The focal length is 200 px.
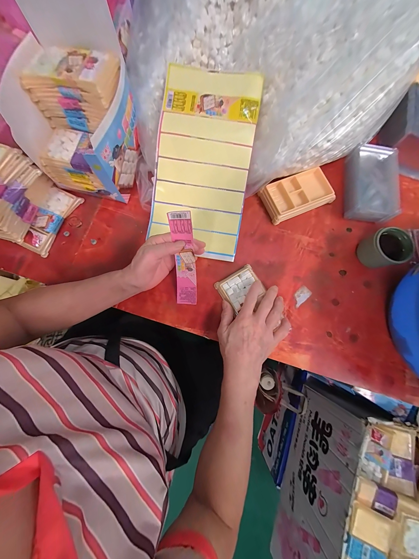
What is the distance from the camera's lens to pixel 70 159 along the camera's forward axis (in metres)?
0.349

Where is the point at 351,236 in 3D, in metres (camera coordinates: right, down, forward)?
(0.293, -0.089, 0.411)

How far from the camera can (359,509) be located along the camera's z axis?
0.420 m

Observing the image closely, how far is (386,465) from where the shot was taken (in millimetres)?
446

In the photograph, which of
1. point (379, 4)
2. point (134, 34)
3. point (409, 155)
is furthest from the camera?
point (409, 155)

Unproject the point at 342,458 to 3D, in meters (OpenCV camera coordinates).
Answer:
(0.319, 0.428, 0.476)

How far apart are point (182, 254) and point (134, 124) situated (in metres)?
0.256

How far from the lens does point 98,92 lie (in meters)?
0.288

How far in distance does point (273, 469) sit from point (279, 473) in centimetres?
4.4

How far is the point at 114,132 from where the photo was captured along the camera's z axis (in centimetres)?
30.7

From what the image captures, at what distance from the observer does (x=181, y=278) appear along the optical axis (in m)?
0.365

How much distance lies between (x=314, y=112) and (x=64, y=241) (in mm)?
513

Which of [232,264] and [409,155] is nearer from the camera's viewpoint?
[232,264]

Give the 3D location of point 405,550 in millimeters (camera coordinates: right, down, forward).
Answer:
(386, 532, 391)

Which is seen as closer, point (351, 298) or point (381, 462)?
point (351, 298)

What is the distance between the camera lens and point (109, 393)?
0.841ft

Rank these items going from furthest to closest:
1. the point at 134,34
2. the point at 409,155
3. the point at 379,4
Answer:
the point at 409,155 > the point at 134,34 > the point at 379,4

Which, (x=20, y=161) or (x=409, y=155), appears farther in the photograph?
(x=409, y=155)

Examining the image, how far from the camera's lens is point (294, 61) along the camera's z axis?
1.104 ft

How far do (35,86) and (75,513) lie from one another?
53.4 cm

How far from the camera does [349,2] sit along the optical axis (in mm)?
300

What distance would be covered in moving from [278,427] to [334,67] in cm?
106.0

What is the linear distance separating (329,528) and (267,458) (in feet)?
1.284
